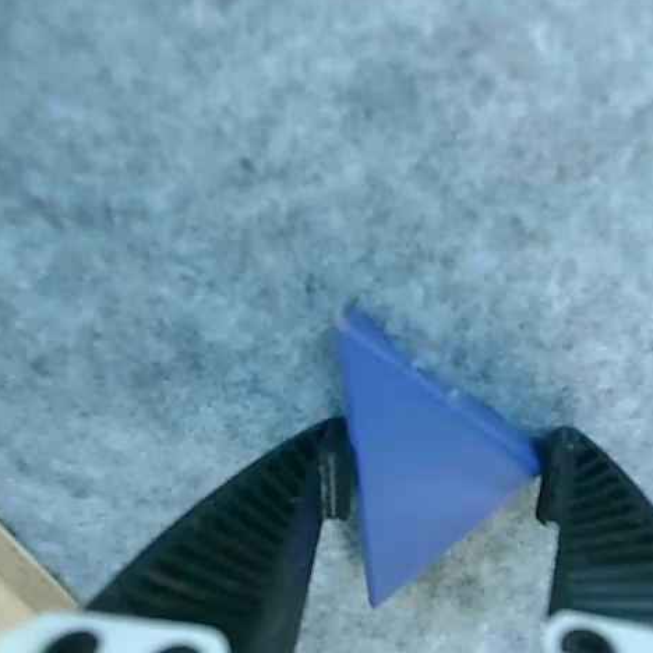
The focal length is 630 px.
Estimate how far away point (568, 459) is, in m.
0.105
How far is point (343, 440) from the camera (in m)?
0.109
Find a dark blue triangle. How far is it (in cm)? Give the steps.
Pixel: (438, 458)
Endpoints: (356, 457), (527, 436)
Apparent size = √((527 − 356)² + (457 − 436)²) = 172 px
Physical size ≈ 3.1 cm
Distance from the camera = focal length × physical size ÷ apparent size = 630 × 3.1 ÷ 172 = 11.4 cm
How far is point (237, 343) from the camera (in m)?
0.108
